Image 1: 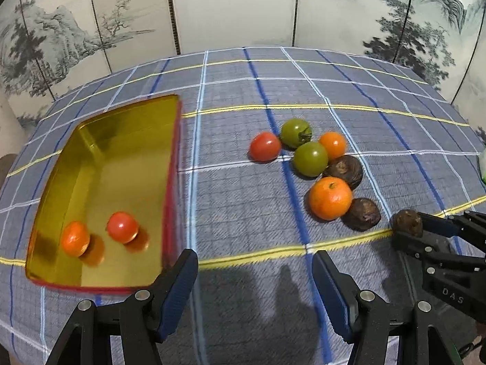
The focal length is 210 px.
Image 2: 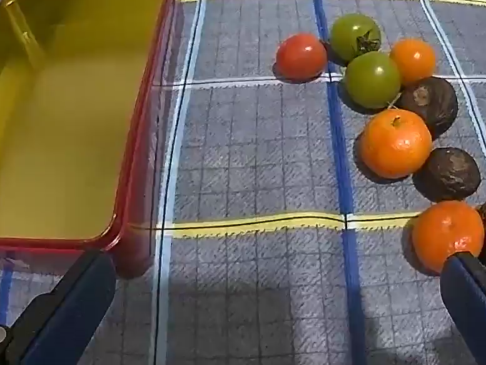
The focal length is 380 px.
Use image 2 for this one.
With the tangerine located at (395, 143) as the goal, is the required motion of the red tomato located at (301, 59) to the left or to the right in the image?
Right.
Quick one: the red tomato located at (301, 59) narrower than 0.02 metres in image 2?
No.
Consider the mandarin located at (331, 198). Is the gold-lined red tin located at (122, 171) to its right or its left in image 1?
Left.
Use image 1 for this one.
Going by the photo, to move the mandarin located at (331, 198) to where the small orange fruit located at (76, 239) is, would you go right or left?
Left.
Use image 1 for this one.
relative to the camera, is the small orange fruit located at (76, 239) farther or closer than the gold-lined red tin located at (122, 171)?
Closer.
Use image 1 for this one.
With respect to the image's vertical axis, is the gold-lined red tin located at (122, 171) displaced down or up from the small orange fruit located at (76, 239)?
Up.
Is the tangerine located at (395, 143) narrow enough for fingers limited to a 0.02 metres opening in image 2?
No.
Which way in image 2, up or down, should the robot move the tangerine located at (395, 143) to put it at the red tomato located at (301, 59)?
Up.
